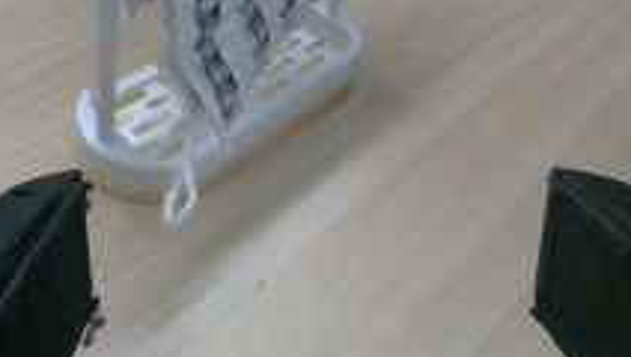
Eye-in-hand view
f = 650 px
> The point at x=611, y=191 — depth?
Its depth is about 9.0 cm.
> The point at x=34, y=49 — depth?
Its depth is about 32.1 cm.
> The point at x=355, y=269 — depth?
Its depth is about 28.1 cm.
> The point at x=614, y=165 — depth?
Its depth is about 37.2 cm.
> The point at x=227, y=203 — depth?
Its depth is about 28.8 cm.
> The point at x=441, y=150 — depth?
Its depth is about 34.3 cm.
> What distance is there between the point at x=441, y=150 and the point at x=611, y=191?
~25.5 cm
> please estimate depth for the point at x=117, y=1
Approximately 20.6 cm.
